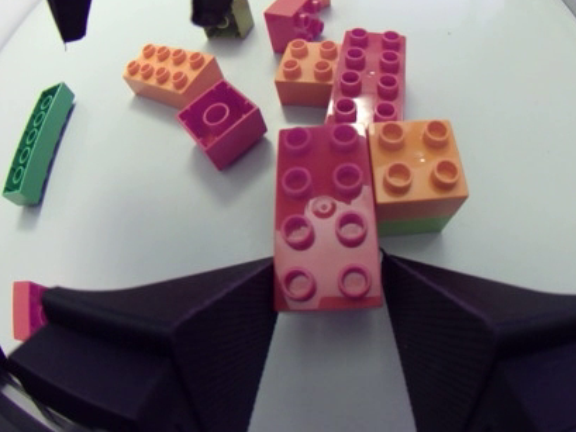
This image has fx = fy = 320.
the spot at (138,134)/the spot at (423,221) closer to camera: the spot at (423,221)
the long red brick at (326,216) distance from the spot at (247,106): 7.7 centimetres
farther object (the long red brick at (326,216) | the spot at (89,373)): the long red brick at (326,216)
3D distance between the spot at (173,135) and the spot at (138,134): 2.8 centimetres
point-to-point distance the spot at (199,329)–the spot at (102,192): 15.8 centimetres
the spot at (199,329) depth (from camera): 4.7 centimetres
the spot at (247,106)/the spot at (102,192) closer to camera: the spot at (247,106)
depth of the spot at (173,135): 17.2 centimetres
